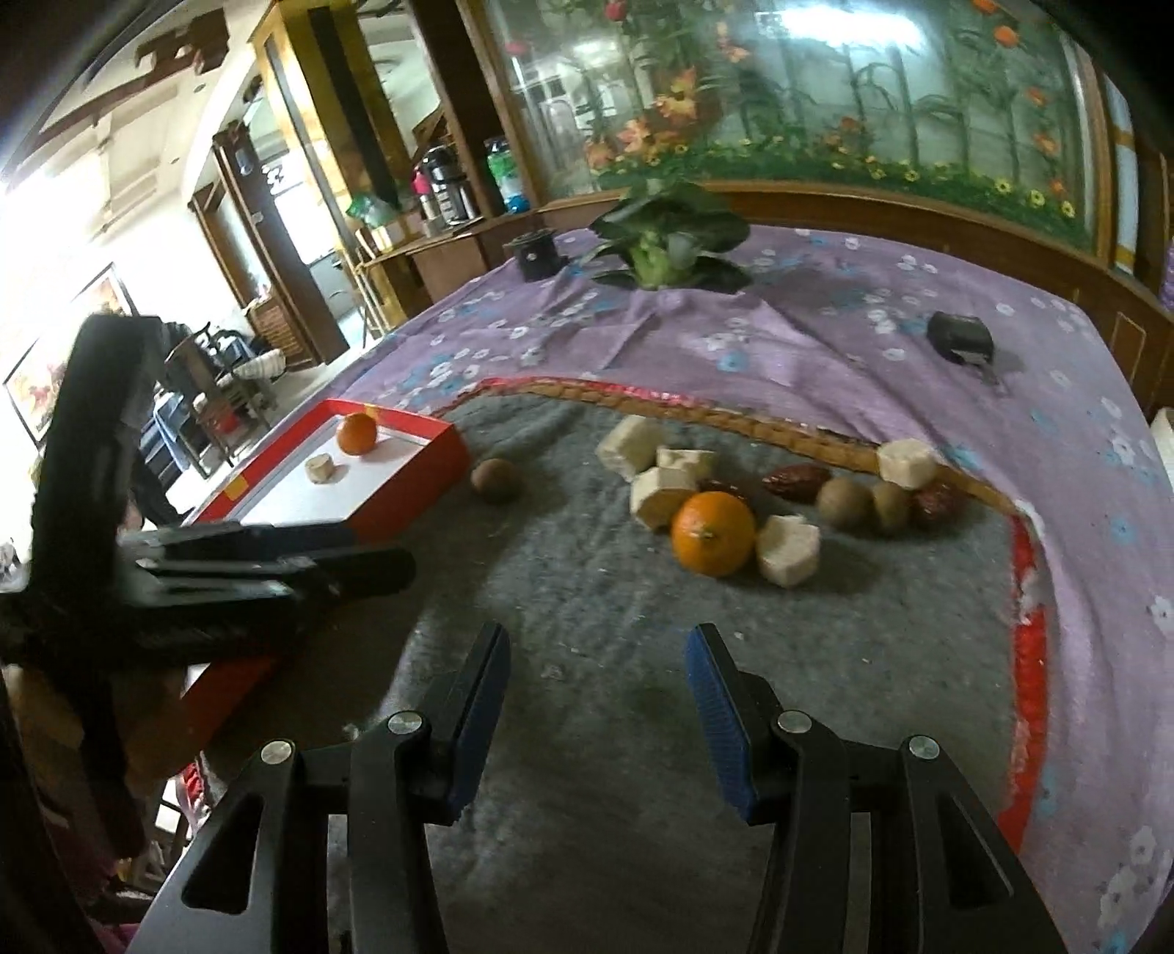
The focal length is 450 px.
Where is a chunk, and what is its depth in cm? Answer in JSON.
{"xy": [662, 488], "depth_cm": 18.9}
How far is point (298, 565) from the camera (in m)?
0.125
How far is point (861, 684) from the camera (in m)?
0.136
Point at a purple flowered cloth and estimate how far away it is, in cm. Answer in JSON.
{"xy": [825, 352], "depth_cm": 24.6}
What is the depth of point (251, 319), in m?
3.259
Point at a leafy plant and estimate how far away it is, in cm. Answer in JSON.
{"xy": [670, 233], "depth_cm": 34.8}
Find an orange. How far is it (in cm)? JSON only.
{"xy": [715, 525], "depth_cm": 17.0}
